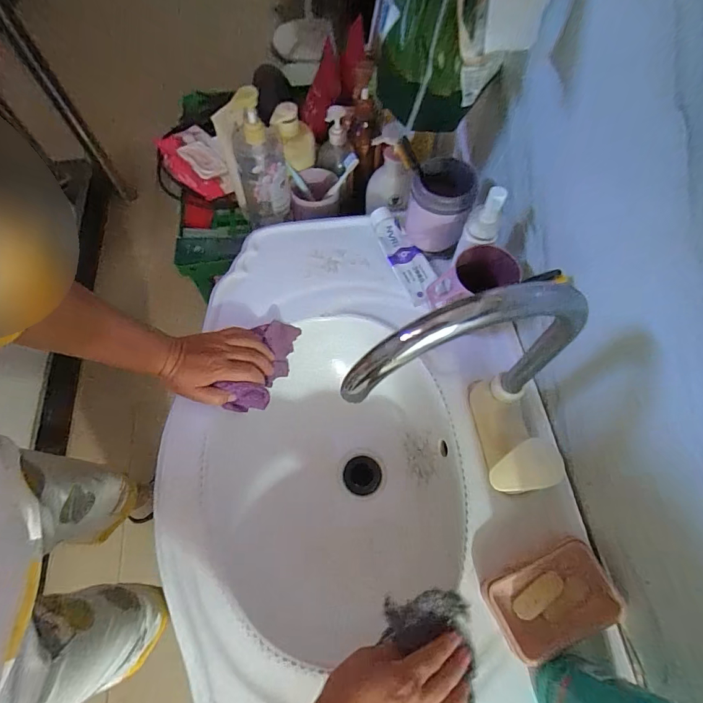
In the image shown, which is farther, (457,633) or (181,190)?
(181,190)

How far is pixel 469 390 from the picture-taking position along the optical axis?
1.735 ft

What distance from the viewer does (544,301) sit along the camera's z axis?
245 mm

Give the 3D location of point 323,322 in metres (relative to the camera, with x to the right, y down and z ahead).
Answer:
(-0.041, -0.042, 0.582)

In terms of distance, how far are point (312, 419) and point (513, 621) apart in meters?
0.358

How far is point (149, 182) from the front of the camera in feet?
4.790

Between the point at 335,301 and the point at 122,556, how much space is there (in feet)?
3.109

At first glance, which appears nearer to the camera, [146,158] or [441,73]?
[441,73]

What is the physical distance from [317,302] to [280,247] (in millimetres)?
114

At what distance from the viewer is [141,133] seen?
1.305m

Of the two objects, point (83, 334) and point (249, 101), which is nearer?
point (83, 334)

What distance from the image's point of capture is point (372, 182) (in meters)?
0.643

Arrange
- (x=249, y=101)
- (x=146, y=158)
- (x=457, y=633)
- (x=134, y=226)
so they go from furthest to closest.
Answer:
(x=134, y=226) > (x=146, y=158) > (x=249, y=101) > (x=457, y=633)

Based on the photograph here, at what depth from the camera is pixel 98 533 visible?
0.783 meters

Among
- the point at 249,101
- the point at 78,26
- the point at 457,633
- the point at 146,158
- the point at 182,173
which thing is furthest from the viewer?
the point at 146,158

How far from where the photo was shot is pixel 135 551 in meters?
1.047

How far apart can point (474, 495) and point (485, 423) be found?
8.8 centimetres

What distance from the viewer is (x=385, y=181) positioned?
2.062ft

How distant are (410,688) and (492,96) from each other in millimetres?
720

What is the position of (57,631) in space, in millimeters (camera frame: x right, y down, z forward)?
(-360, 342, 483)

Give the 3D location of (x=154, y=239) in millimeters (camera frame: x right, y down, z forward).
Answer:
(-807, -457, 1618)

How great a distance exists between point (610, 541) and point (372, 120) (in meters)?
0.616

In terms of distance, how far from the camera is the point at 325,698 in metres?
0.337
